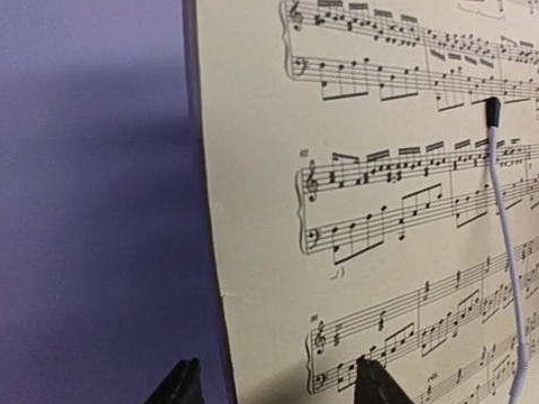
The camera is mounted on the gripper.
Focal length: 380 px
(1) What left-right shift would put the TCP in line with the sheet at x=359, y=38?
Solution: Approximately 2.7 cm right.
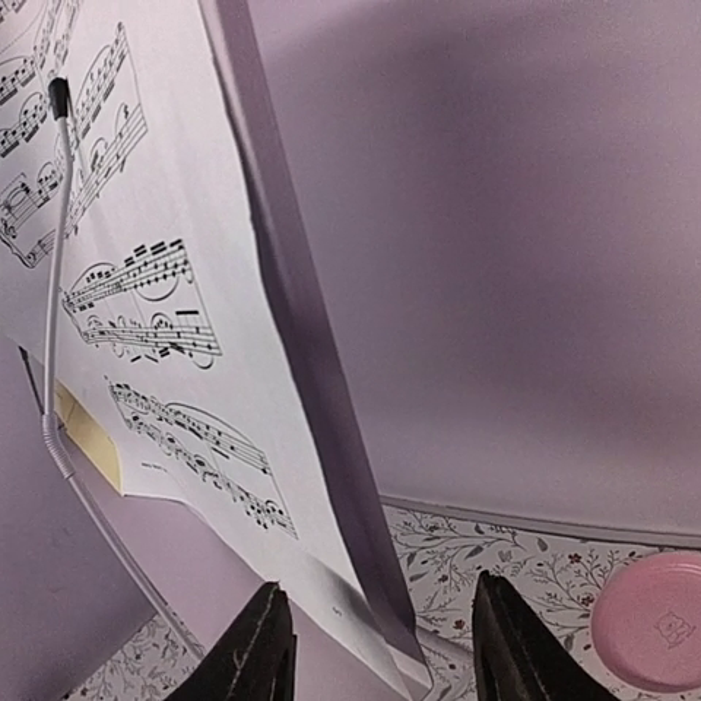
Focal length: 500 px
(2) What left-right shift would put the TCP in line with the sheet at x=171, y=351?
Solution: Approximately 5.2 cm left.
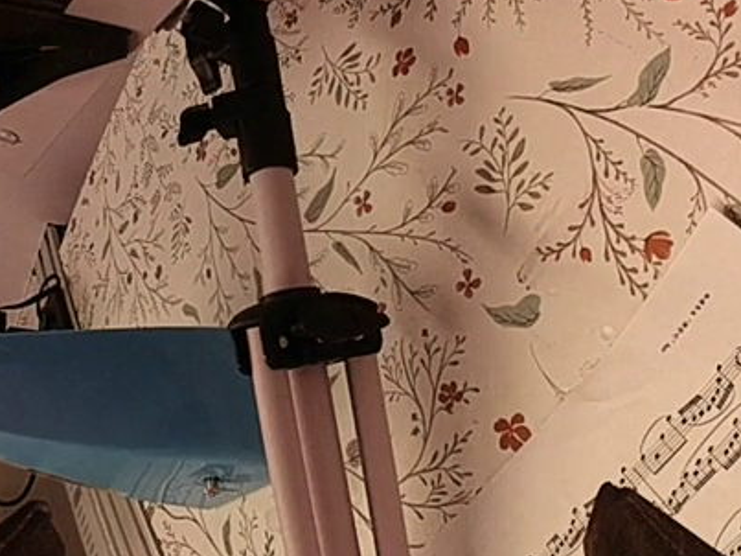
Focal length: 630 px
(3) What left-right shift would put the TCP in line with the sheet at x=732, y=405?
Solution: Approximately 13.7 cm right.
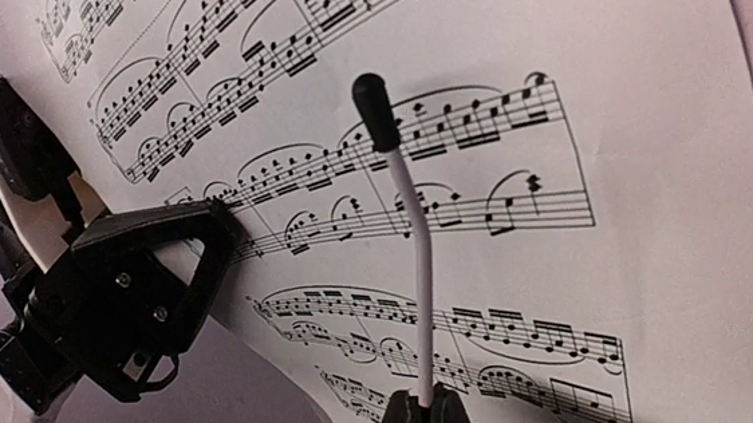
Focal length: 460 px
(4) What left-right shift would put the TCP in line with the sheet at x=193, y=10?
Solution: Approximately 5.9 cm left.
